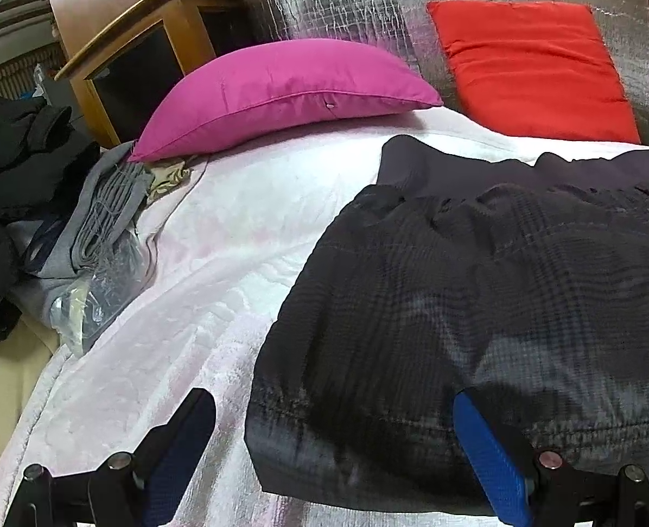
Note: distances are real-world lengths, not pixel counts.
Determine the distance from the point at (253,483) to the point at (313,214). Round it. 29 cm.
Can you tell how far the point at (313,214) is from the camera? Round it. 39 cm.
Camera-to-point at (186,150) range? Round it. 43 cm.
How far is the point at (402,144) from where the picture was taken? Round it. 34 cm.
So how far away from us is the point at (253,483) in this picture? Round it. 16 cm.
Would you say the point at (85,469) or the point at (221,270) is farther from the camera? The point at (221,270).
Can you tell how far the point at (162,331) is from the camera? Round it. 31 cm.
